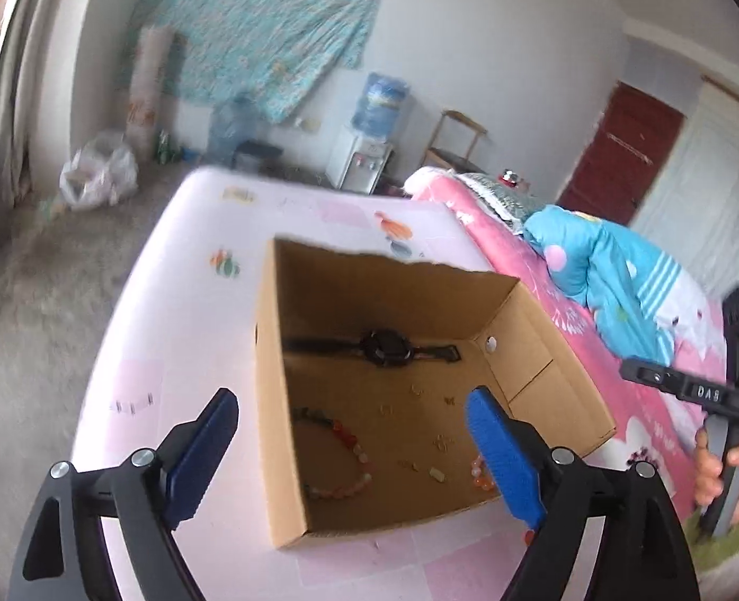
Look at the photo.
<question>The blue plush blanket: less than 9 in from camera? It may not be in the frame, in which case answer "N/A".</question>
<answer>no</answer>
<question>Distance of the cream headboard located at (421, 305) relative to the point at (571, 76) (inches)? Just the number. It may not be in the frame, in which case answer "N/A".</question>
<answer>N/A</answer>
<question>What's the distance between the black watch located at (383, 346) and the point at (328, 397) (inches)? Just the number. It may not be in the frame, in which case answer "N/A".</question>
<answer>3.4</answer>
